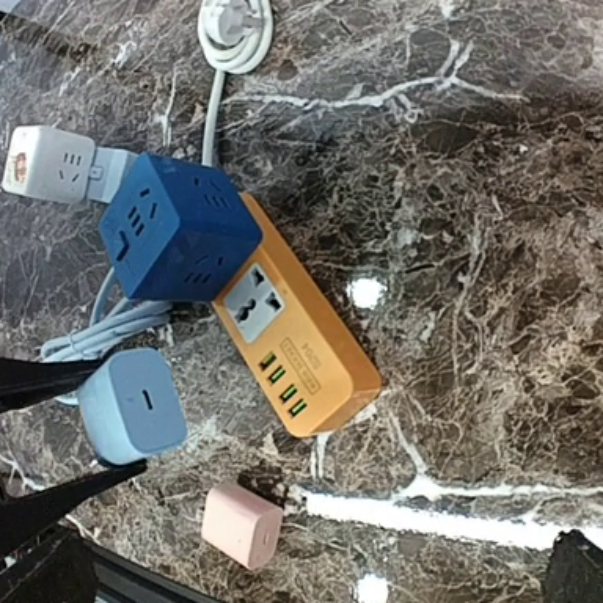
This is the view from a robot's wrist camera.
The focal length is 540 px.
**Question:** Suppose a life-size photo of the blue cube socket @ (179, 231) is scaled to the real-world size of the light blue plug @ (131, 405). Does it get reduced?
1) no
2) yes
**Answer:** 2

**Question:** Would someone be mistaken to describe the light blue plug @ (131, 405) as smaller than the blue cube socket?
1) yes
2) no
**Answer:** 2

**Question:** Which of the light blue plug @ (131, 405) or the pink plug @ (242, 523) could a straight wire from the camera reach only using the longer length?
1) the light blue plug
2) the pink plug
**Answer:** 2

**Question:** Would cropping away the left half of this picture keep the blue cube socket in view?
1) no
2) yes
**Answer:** 1

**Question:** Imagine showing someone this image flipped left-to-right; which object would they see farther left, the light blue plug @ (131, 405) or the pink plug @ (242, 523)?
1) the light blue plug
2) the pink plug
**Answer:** 2

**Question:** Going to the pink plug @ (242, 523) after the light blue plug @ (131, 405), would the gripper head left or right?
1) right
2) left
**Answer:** 1

